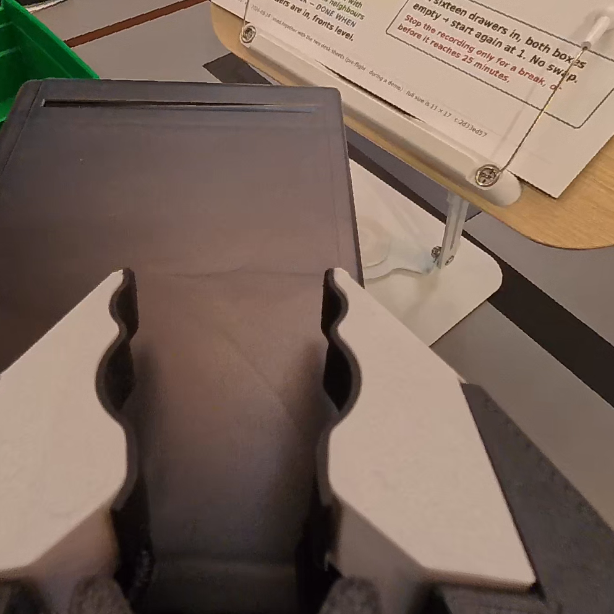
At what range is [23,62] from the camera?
21.60 inches

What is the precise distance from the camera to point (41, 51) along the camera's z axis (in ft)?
1.63

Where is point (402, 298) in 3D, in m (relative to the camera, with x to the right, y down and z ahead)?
(0.078, -0.006, 0.450)

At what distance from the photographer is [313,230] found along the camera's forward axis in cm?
19.1

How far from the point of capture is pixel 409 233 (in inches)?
19.42

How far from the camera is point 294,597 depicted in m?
0.12

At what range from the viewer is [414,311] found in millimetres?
443

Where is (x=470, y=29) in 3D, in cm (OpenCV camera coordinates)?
(8.8, -15.5, 30.4)

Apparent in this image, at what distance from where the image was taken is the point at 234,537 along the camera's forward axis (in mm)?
125

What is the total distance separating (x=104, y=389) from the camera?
0.09 metres

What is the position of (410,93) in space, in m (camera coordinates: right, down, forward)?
(0.057, -0.126, 0.313)

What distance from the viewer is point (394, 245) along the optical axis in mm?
481
